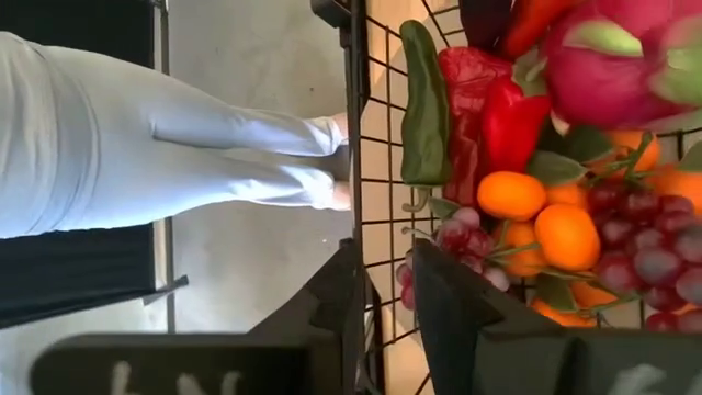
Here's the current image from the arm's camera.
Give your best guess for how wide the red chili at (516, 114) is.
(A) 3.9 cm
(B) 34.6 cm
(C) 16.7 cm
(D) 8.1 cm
A
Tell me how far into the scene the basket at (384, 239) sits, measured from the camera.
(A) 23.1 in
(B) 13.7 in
B
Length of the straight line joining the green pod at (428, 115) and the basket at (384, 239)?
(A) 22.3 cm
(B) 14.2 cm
B
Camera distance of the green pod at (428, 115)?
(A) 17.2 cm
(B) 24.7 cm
B
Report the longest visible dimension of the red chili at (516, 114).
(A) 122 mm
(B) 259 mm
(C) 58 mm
C
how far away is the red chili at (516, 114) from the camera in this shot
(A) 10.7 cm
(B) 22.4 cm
B
